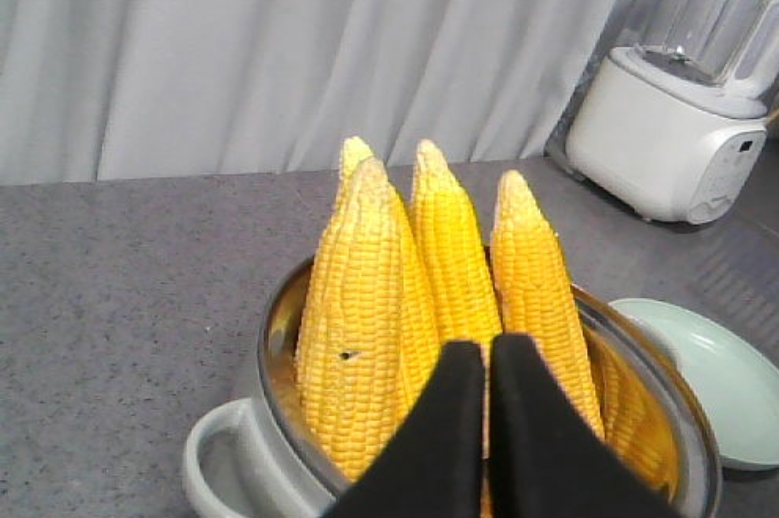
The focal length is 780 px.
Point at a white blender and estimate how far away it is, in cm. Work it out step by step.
Pixel: (668, 134)
Opposite edges: (622, 30), (760, 99)
Size in pixels = √((760 - 622)² + (99 - 30)²) = 154 px
Physical size ≈ 19.3 cm
Distance = focal length × physical size / size in pixels = 780 × 19.3 / 154 = 97.8 cm
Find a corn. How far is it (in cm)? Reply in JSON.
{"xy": [528, 262], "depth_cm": 35.7}
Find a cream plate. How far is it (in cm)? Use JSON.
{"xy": [756, 412], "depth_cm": 69.5}
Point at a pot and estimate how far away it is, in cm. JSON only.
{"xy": [259, 479], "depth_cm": 31.8}
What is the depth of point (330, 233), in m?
0.38
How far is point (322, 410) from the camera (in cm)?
35.8
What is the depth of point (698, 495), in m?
0.38
